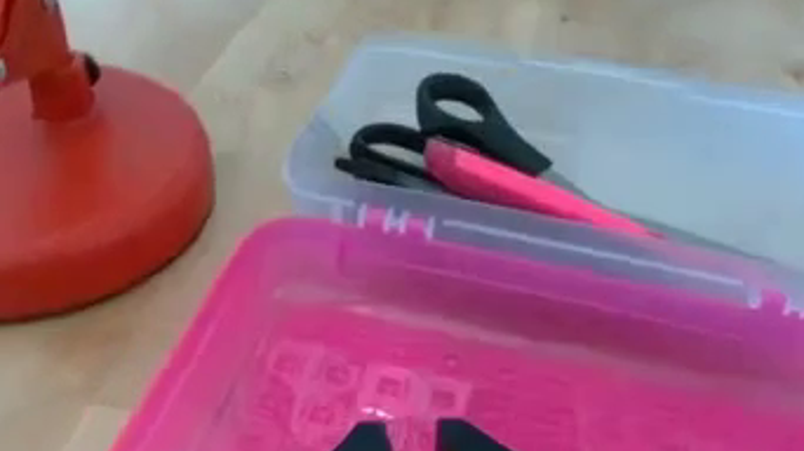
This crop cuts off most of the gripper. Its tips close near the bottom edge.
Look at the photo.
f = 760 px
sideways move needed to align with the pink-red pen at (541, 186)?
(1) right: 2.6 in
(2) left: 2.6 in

1

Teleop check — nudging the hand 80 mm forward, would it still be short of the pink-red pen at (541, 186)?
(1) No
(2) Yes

2

